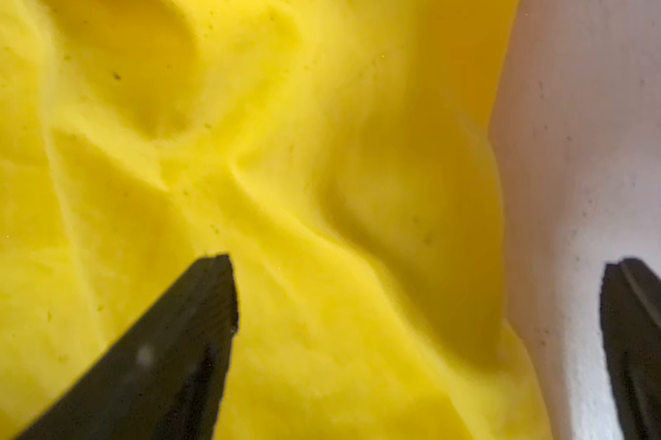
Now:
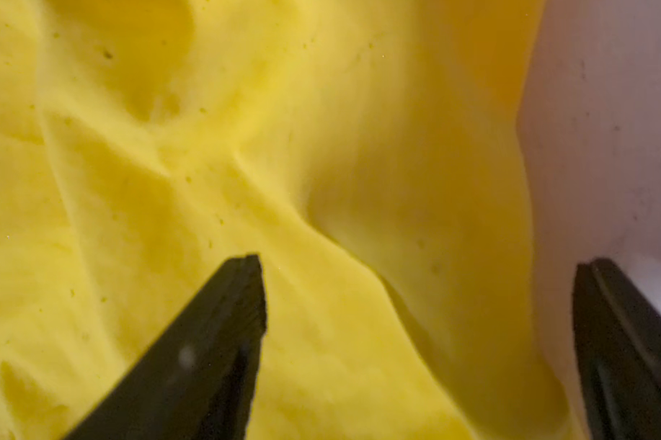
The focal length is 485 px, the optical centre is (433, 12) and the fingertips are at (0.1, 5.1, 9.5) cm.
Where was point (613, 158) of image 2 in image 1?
[566, 163]
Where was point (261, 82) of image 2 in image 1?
[262, 100]
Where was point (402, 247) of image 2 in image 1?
[396, 246]
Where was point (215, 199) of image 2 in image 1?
[211, 210]
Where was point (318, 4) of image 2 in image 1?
[325, 32]
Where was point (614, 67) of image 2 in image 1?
[566, 87]
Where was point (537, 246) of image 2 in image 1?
[507, 240]
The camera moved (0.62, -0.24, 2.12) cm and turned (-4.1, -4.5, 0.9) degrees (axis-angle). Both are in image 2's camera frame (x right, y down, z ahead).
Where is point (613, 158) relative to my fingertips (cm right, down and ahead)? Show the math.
Match in image 1: (566, 163)
Lens distortion: small
Corrected for the turn = (566, 163) rotated by (4.1, 4.5, -0.9) degrees = (607, 127)
Shift in y = 127 - 158 = -31 px
Pixels from centre = 127 - 12 = 115 px
Depth = (focal length * move down - pixels from centre * move ahead) / shift = (485 * (-0.24) - 115 * 2.12) / (-31) = (-116.4 - 243.8) / (-31) = -360.2 / (-31) = 11.6 cm
Right of the camera ~ 4.3 cm
Down from the camera ~ 3.2 cm
From the fingertips = (right, down, depth) - fingertips = (4.3, 3.2, 11.6) - (0.1, 5.1, 9.5) = (4.2, -1.9, 2.1) cm
Would closing now pinch that exact spot? no
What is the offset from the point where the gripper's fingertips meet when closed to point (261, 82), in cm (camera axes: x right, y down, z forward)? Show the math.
Match in image 1: (262, 100)
Lens distortion: small
Corrected for the turn = (262, 100) rotated by (4.1, 4.5, -0.9) degrees = (306, 65)
Shift in x = 306 - 261 = 45 px
Pixels from centre = 306 - 433 = -127 px
Depth = (focal length * move right - pixels from centre * move ahead) / shift = (485 * 0.62 - (-127) * 2.12) / 45 = (300.7 - (-269.24)) / 45 = 569.94 / 45 = 12.7 cm
Right of the camera = (x - centre x) * depth / focal length = (261 - 433) * 12.7 / 485 = -4.5 cm
Down from the camera = (y - centre y) * depth / focal length = (82 - 12) * 12.7 / 485 = 1.8 cm
From the fingertips = (right, down, depth) - fingertips = (-4.5, 1.8, 12.7) - (0.1, 5.1, 9.5) = (-4.6, -3.3, 3.2) cm
Would closing now pinch that exact spot? no
